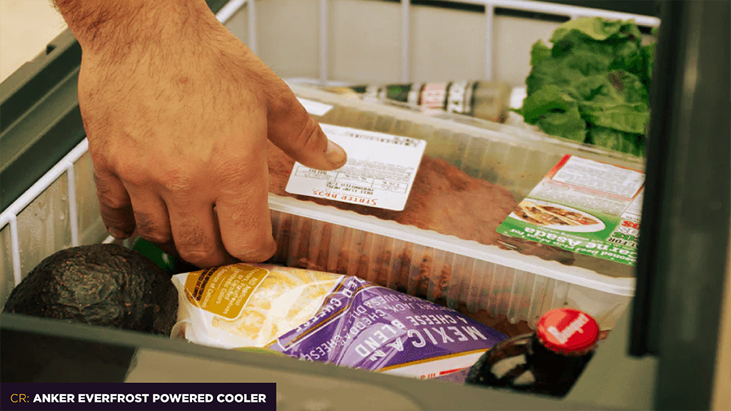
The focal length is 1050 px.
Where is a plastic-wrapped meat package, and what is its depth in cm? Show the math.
Location: (422, 211)
Edges: (270, 192), (575, 255)
Size in pixels = √((575 − 270)² + (255 − 192)²) = 311 px
True size ≈ 18.0 cm
Distance from the camera = focal length × true size ÷ size in pixels = 1050 × 18.0 ÷ 311 = 60.8 cm
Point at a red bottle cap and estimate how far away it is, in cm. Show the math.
Location: (567, 330)
Edges: (536, 328), (599, 332)
Size in pixels = √((599 − 536)² + (332 − 328)²) = 63 px
True size ≈ 2.7 cm
Distance from the camera = focal length × true size ÷ size in pixels = 1050 × 2.7 ÷ 63 = 45.0 cm
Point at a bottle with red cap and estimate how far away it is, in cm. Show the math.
Location: (542, 355)
Edges: (467, 383), (599, 330)
Size in pixels = √((599 − 467)² + (383 − 330)²) = 142 px
True size ≈ 6.2 cm
Distance from the camera = focal length × true size ÷ size in pixels = 1050 × 6.2 ÷ 142 = 45.8 cm
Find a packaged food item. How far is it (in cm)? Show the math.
Location: (429, 213)
Edges: (274, 199), (631, 275)
Size in pixels = √((631 − 274)² + (275 − 199)²) = 365 px
True size ≈ 20.8 cm
Distance from the camera = focal length × true size ÷ size in pixels = 1050 × 20.8 ÷ 365 = 59.8 cm
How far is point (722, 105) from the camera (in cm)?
34.5
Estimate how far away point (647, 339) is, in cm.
36.5
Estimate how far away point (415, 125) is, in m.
0.691
